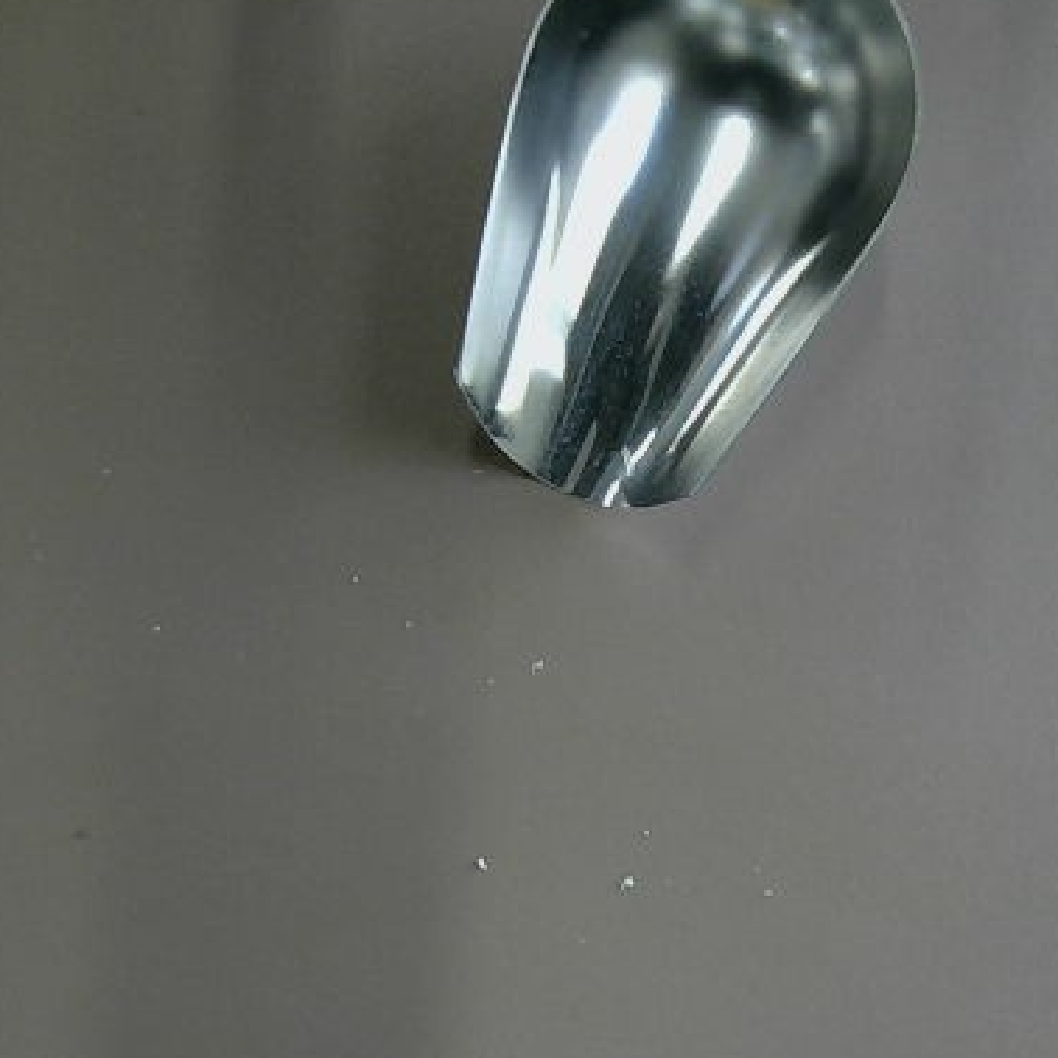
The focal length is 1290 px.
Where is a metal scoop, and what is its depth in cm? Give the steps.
Pixel: (712, 110)
Edge pixels: (502, 159), (857, 261)
Apparent size = sqrt((857 - 502)^2 + (261 - 159)^2) = 369 px
Actual size: about 9.2 cm
Distance from the camera = focal length * actual size / apparent size = 1290 * 9.2 / 369 = 32.2 cm
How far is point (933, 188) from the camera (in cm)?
35.4
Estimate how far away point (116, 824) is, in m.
0.344
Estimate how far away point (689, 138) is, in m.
0.322
